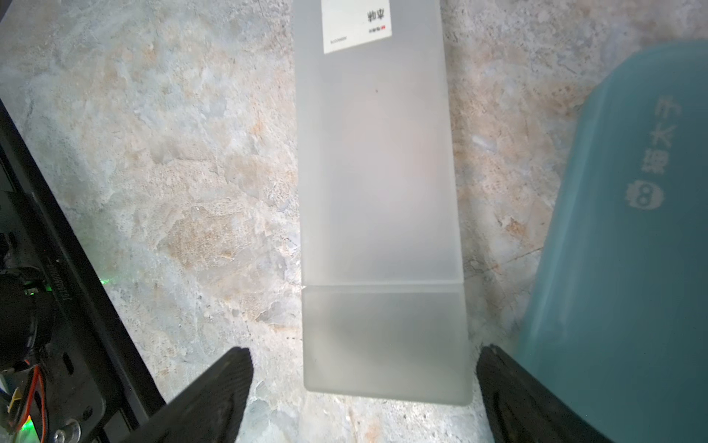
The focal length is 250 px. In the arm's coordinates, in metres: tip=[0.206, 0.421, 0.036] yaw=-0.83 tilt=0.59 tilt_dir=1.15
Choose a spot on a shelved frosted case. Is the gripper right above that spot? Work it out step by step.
Shelved frosted case: pixel (384, 316)
Spot straight below the gripper: (372, 338)
Offset right in the image ~ 0.006 m
Offset up in the image ~ 0.009 m
Image right, in the arm's axes = (cos(yaw), sin(yaw)) = (cos(-0.83), sin(-0.83)) = (0.675, -0.738)
Image up, in the arm's axes = (-sin(yaw), cos(yaw)) = (0.738, 0.675)
Move = offset right * image right + offset up * image up = 0.006 * (0.675, -0.738) + 0.009 * (0.738, 0.675) = (0.011, 0.002) m
Goal = tip + move = (0.206, 0.421) + (0.011, 0.002) = (0.217, 0.423) m
Length of the move = sqrt(0.011**2 + 0.002**2) = 0.011 m
Lined up (within 0.02 m)? 0.011 < 0.02, so yes
